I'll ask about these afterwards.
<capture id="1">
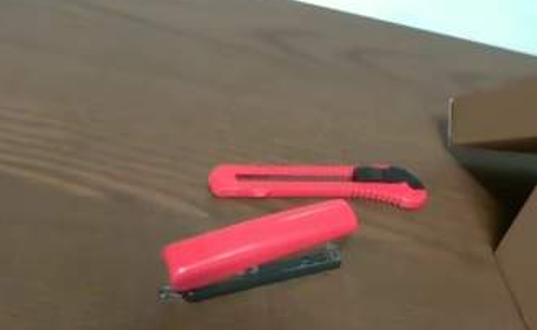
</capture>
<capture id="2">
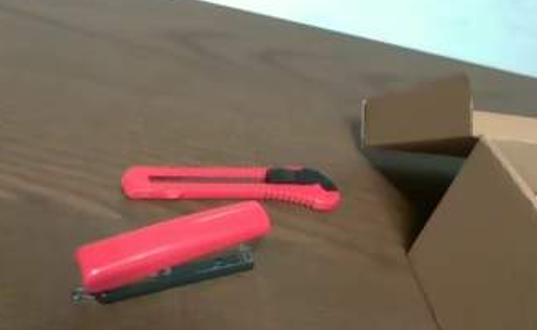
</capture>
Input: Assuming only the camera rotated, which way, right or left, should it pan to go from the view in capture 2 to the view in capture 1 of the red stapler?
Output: left
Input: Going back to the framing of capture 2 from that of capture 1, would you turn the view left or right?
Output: right
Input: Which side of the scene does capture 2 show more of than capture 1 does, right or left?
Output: right
